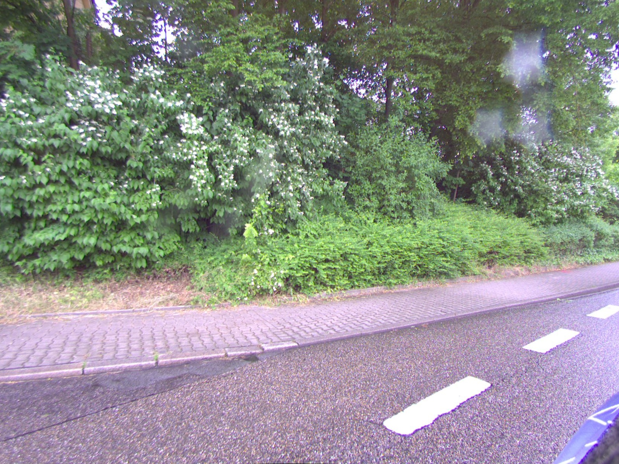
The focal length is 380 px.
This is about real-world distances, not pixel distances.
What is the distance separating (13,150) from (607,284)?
12.6 meters

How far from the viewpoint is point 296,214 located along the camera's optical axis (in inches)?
299

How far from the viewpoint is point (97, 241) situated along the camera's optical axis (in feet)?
19.9

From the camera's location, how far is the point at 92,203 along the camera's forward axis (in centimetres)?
564

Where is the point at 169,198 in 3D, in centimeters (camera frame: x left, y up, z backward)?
(242, 57, -655)

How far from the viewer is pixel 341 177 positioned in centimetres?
1017

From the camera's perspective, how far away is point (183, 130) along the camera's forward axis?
545 cm

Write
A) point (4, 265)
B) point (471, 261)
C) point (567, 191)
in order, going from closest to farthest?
point (4, 265) → point (471, 261) → point (567, 191)

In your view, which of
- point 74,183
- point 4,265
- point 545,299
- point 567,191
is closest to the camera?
point 74,183

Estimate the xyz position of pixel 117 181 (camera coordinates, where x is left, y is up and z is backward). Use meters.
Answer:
(3.21, 0.81, -6.29)

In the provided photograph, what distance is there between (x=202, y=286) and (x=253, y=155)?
2.48 m

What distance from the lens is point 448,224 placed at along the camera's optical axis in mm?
9563

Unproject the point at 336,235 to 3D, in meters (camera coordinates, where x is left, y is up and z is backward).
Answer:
(-0.52, -0.07, -7.70)

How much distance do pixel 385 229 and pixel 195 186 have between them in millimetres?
4106

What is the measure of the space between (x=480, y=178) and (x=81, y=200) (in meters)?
12.6

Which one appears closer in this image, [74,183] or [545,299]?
[74,183]

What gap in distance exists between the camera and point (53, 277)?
6311mm

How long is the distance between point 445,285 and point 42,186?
7974 mm

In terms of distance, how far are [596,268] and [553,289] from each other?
16.1ft

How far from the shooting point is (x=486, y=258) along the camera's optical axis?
34.8ft

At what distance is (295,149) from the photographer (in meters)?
7.44

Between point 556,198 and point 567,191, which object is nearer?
point 556,198
